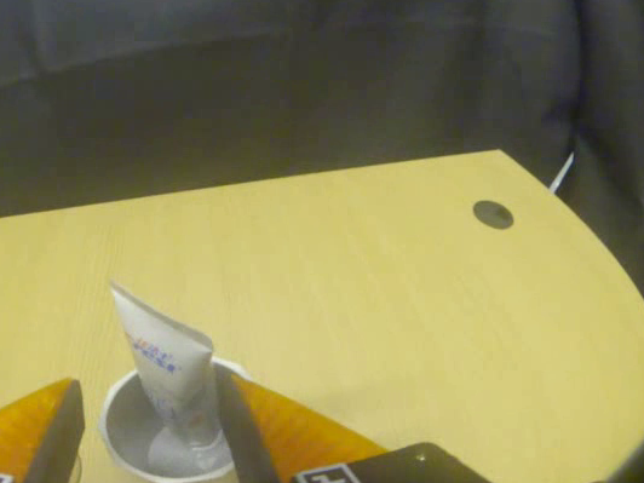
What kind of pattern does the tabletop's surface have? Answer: Fine, pale wood grain
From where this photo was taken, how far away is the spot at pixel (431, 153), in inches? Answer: 23.1
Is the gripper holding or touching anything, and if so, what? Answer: It seems to be around or beside the white cup with a tube in it, but a firm grip isn't clear
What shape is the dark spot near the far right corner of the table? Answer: It is round, looking like an oval from this angle.
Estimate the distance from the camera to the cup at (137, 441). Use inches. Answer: 6.6
